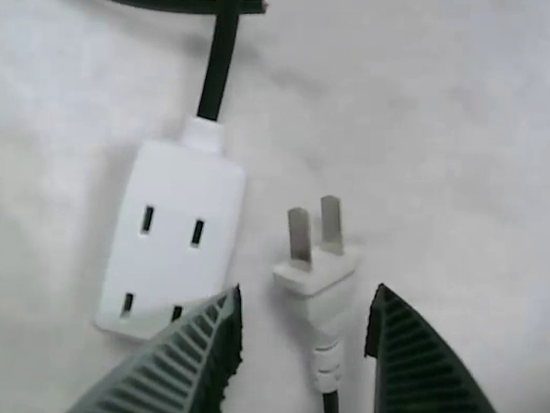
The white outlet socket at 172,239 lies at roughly 128 mm from the camera.
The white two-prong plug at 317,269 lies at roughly 133 mm from the camera.
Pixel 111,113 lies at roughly 128 mm from the camera.
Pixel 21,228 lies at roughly 134 mm from the camera.
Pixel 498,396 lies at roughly 151 mm from the camera.
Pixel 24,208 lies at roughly 133 mm from the camera.
